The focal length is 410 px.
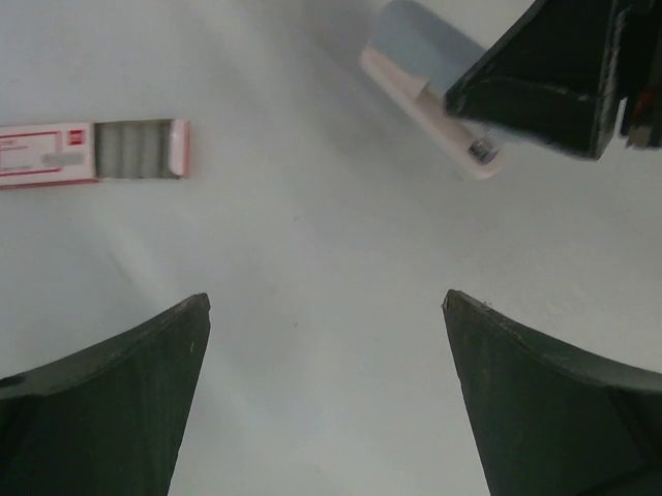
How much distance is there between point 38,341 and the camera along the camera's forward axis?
267 millimetres

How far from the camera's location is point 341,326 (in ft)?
0.910

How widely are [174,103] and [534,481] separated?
11.44 inches

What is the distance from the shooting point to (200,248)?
10.85 inches

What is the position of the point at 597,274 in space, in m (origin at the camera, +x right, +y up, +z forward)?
(0.188, -0.016, 0.287)

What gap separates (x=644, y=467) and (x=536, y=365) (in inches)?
1.20

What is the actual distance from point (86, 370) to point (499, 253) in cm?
26.4

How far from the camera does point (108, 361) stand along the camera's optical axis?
0.087 meters

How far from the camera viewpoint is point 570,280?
0.938 ft

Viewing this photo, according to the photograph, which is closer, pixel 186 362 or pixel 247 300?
pixel 186 362

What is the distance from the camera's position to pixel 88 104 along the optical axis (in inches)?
10.88

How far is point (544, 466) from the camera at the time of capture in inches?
3.33

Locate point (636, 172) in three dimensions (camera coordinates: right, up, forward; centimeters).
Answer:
(22.1, 5.8, 29.2)

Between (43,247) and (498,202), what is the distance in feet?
1.033

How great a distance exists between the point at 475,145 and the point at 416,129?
5.9 cm

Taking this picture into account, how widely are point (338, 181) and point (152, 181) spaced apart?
0.420 ft

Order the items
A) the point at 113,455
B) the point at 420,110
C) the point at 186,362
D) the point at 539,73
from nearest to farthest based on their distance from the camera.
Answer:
the point at 113,455 → the point at 186,362 → the point at 539,73 → the point at 420,110

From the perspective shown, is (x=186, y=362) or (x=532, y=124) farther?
(x=532, y=124)

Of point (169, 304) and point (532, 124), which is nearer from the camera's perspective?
point (532, 124)

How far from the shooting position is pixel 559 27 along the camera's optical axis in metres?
0.152

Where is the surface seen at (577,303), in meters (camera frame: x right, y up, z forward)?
(0.173, -0.037, 0.285)

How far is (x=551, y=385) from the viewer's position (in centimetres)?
8.2

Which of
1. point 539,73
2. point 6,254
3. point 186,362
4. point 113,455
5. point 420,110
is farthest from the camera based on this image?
point 6,254
